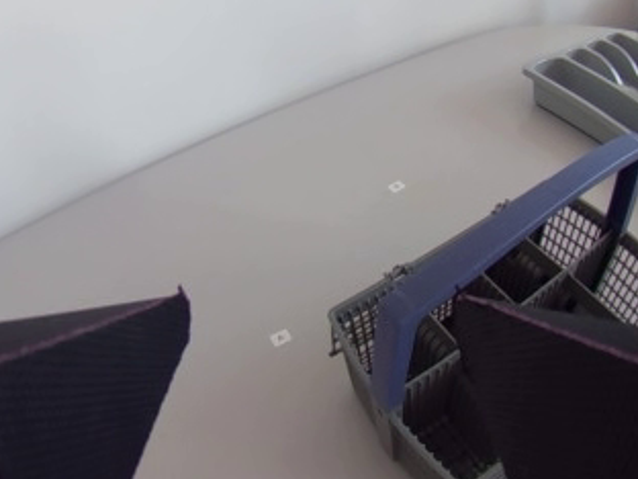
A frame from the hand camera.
point x=195, y=193 distance from viewpoint: 605 mm.
farther target (point x=620, y=54, point x=522, y=27): Point x=522, y=27.
d(point x=277, y=46, point x=522, y=27): 532 mm.
